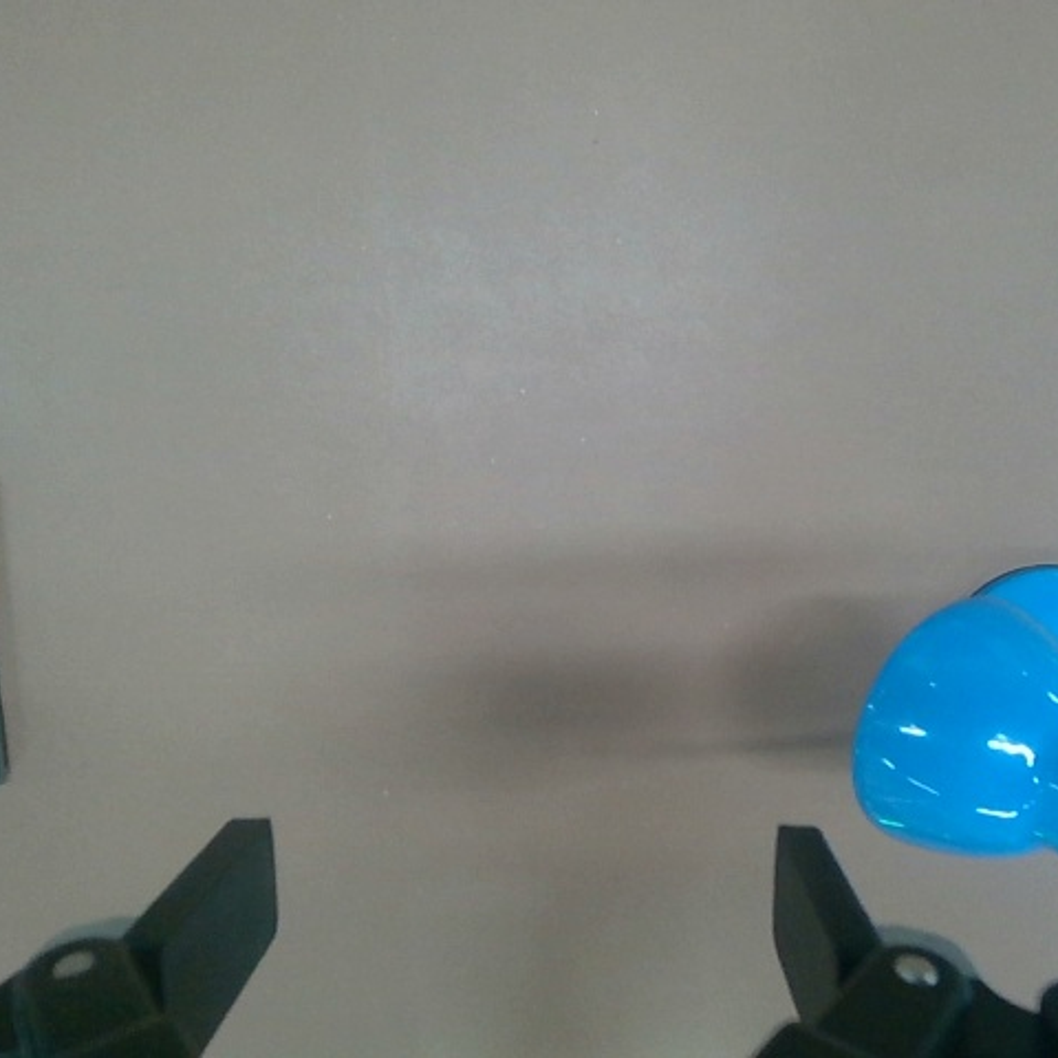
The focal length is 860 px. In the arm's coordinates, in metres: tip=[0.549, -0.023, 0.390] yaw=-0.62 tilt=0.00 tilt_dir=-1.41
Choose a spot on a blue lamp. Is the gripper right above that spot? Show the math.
Blue lamp: at (1048, 748)
Spot straight below the gripper: (566, 552)
Error right in the picture ≈ 0.189 m
Error up in the picture ≈ -0.046 m
Picture right, in the arm's axes = (cos(yaw), sin(yaw)) = (cos(-0.62), sin(-0.62)) = (0.814, -0.581)
Picture up, in the arm's axes = (-sin(yaw), cos(yaw)) = (0.581, 0.814)
Move = error right · picture right + error up · picture up = 0.189 · (0.814, -0.581) + (-0.046) · (0.581, 0.814) = (0.127, -0.147) m
Goal = tip + move = (0.549, -0.023) + (0.127, -0.147) = (0.676, -0.170) m
Length of the move = √(0.127² + (-0.147)²) = 0.194 m
Lined up (within 0.02 m)? 0.194 ≥ 0.02, so no
